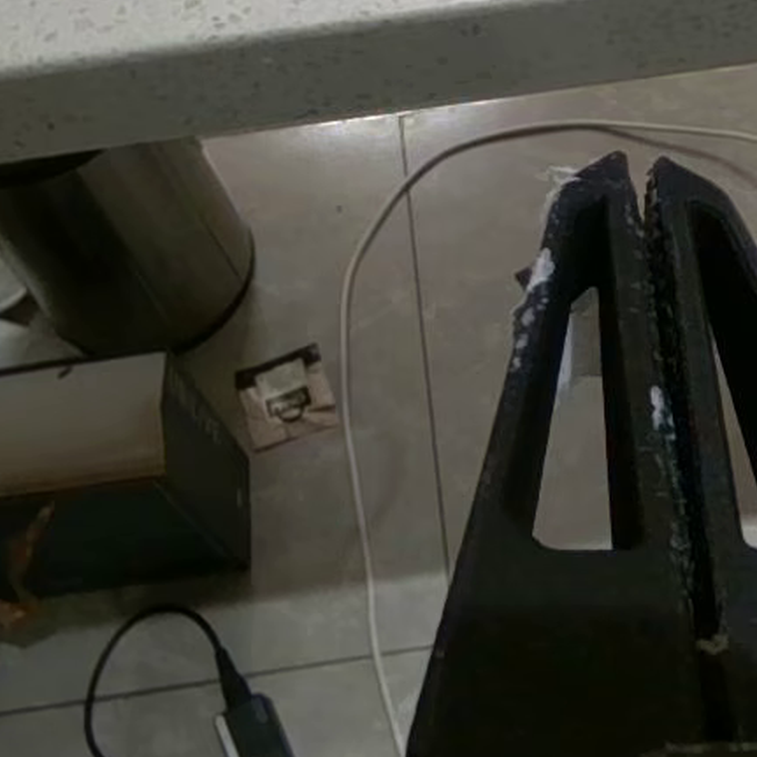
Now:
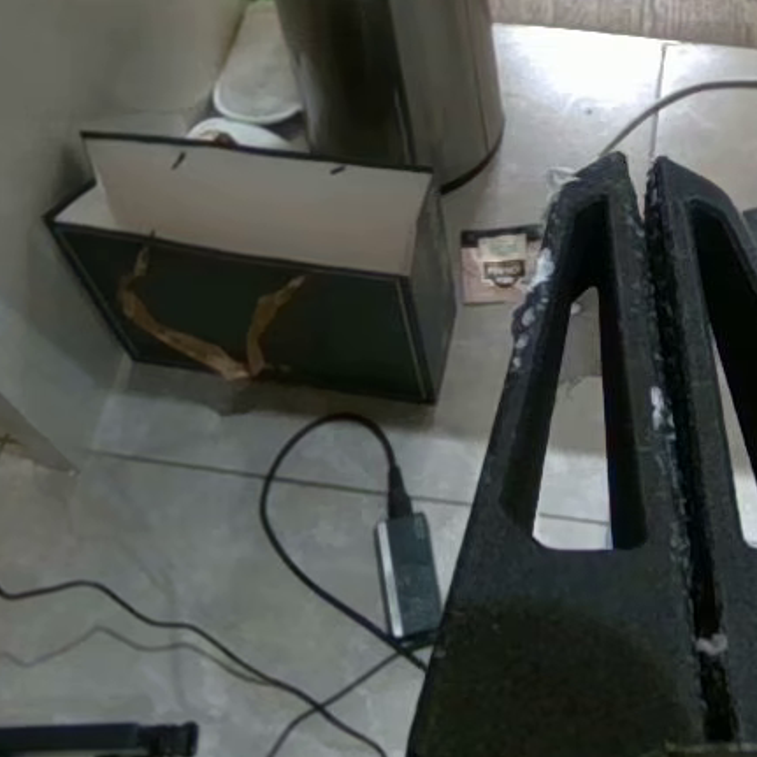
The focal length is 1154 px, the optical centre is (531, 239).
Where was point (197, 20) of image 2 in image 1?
out of view
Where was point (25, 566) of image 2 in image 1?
out of view
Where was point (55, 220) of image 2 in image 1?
out of view
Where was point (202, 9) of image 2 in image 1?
out of view
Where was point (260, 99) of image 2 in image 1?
out of view
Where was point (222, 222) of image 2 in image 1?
out of view
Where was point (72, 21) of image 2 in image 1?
out of view
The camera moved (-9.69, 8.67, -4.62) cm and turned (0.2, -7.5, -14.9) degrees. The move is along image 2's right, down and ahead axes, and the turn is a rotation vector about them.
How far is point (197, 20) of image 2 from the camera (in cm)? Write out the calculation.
In image 1: out of view, so can't triangulate
Estimated depth: about 124.3 cm
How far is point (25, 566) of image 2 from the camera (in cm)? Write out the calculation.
In image 1: out of view, so can't triangulate
Estimated depth: about 105.0 cm
